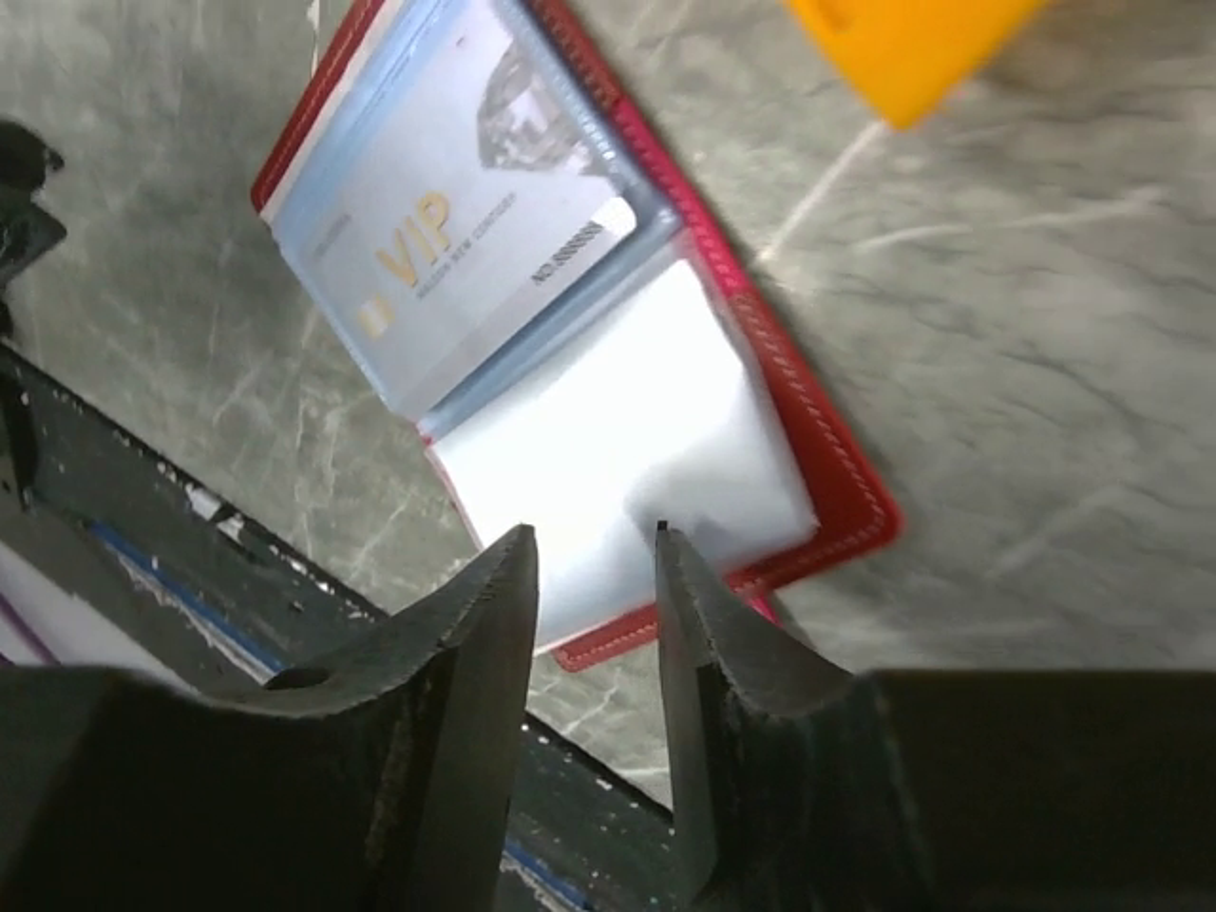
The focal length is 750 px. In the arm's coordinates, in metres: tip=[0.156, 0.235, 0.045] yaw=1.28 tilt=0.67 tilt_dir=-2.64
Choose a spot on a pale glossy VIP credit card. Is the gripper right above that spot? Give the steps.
Pale glossy VIP credit card: pixel (475, 200)
Going straight down, the gripper lands at: (642, 504)
Error right in the image ≈ -0.040 m
Error up in the image ≈ 0.062 m
Image right, in the arm's axes = (cos(yaw), sin(yaw)) = (cos(1.28), sin(1.28)) = (0.287, 0.958)
Image up, in the arm's axes = (-sin(yaw), cos(yaw)) = (-0.958, 0.287)
Move = error right × image right + error up × image up = -0.040 × (0.287, 0.958) + 0.062 × (-0.958, 0.287) = (-0.071, -0.021) m
New position = tip + move = (0.156, 0.235) + (-0.071, -0.021) = (0.085, 0.214) m
Length of the move = √((-0.071)² + (-0.021)²) = 0.074 m
Lined up (within 0.02 m)? 0.074 ≥ 0.02, so no
